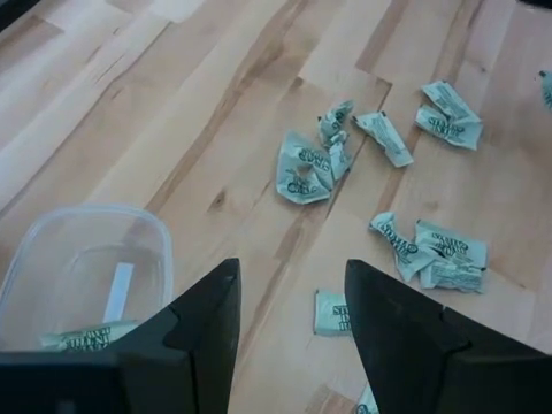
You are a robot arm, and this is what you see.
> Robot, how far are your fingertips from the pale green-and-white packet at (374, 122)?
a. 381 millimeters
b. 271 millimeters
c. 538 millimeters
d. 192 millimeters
b.
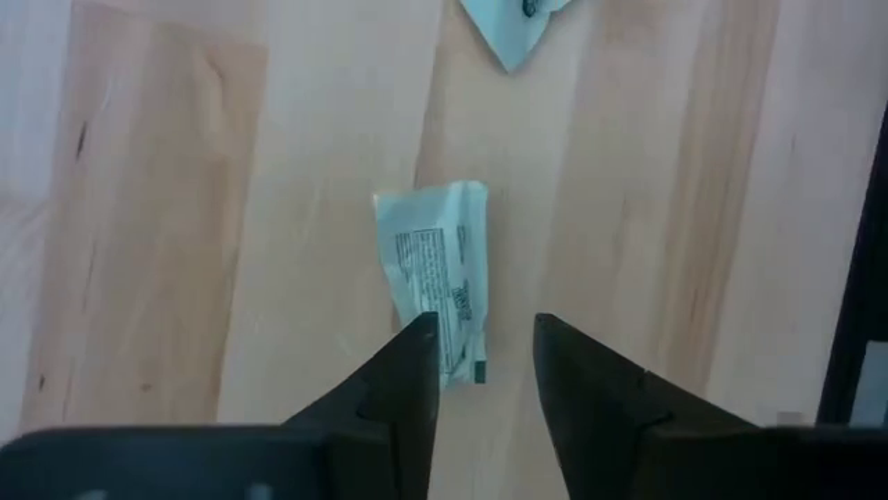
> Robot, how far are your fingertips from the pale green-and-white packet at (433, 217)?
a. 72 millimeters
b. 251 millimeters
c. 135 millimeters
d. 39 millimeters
d.
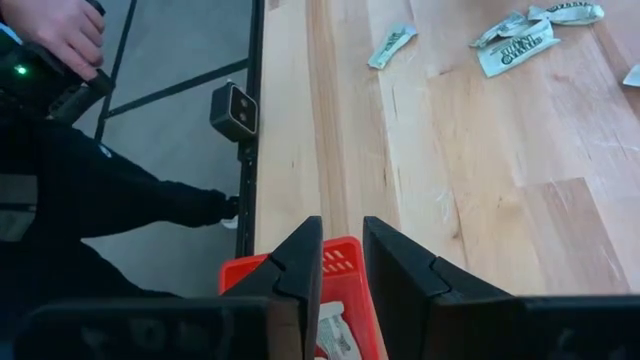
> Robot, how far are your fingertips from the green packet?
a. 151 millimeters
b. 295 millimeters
b.
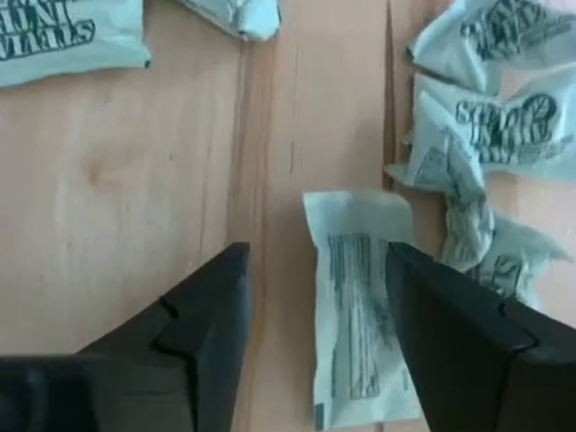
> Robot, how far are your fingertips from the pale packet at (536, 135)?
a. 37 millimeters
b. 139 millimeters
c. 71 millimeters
c.
